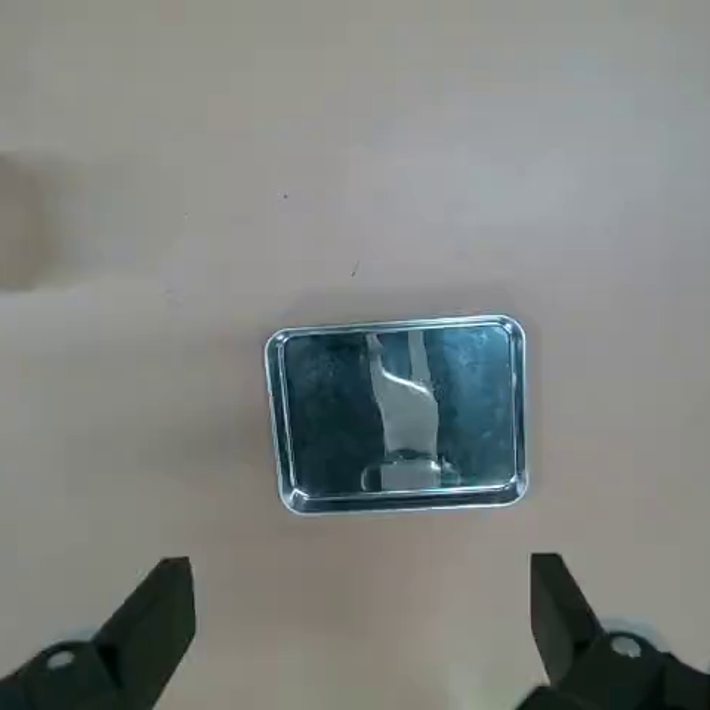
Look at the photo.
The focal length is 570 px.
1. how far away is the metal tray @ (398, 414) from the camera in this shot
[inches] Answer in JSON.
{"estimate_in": 23.9}
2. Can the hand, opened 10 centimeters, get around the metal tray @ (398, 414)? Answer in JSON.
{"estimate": false}
